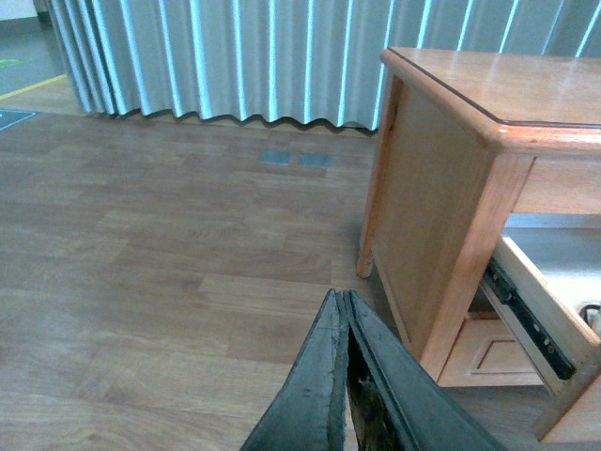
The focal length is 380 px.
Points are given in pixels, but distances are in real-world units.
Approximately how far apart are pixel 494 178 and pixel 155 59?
6.080ft

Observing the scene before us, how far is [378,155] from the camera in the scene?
75.7 centimetres

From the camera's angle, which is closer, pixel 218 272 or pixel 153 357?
pixel 153 357

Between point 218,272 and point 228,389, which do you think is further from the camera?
point 218,272

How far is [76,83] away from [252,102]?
885 mm

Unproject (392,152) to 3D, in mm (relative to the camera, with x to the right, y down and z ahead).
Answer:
(173, -147, 703)

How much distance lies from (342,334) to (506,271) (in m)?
0.392

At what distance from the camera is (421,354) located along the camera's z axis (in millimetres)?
528

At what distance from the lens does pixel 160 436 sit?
24.05 inches

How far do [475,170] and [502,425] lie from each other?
0.513m

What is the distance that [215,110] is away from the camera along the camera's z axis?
1.941m

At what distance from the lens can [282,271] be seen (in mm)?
982

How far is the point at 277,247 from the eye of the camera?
1066 mm

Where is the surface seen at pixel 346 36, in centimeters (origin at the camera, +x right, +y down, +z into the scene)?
(21.3, -88.2, 168.7)

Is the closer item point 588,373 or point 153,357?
point 588,373

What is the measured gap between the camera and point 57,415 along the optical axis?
2.084ft

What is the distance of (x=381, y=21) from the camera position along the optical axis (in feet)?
5.442
